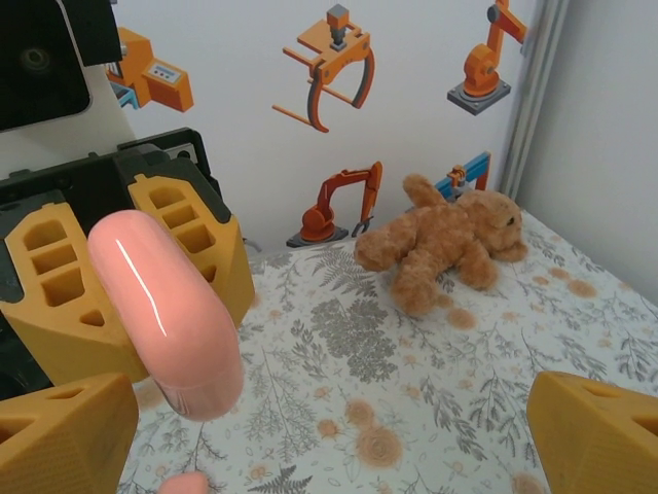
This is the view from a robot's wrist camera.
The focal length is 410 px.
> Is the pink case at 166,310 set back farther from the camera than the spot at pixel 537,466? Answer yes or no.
No
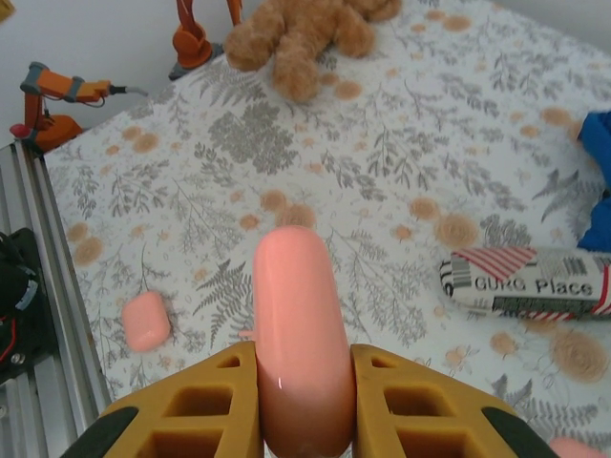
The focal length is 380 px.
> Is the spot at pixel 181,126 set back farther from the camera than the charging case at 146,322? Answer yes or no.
Yes
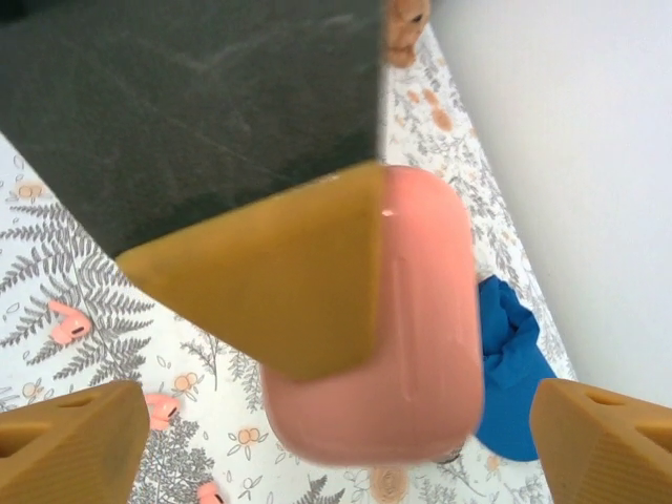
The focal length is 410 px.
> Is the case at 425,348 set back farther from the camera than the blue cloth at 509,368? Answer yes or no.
No
